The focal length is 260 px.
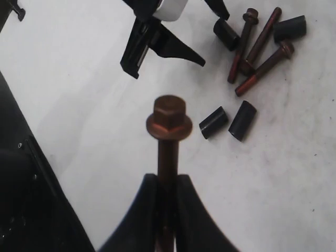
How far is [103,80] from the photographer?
402mm

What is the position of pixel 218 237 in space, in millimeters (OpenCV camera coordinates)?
(14, 37, 80)

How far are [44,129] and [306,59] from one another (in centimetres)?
41.0

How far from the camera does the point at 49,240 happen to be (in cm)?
37.7

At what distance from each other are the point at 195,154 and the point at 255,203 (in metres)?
0.082

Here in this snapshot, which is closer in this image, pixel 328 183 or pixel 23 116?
pixel 328 183

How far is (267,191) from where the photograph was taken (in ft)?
0.871

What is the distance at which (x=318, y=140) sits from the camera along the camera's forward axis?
257mm

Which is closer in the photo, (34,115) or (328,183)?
(328,183)

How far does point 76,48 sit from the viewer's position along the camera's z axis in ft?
1.448

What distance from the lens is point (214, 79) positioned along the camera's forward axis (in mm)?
312

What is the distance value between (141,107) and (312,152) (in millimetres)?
212

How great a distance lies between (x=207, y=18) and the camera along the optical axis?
335 mm

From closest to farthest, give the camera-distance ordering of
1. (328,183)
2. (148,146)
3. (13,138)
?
(328,183) → (148,146) → (13,138)

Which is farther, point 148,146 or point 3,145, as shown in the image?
point 3,145

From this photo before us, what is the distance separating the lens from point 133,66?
28.0cm

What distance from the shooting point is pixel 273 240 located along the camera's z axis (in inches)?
10.11

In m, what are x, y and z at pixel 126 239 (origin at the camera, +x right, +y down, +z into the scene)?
(-0.013, 0.037, 0.077)

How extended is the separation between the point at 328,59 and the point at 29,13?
54.7 centimetres

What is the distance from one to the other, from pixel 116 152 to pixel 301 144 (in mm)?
238

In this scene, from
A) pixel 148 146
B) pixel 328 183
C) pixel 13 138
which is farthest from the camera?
pixel 13 138

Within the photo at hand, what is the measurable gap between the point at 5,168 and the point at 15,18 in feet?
1.138

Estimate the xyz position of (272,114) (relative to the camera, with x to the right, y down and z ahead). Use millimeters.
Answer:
(108, 1, 282)
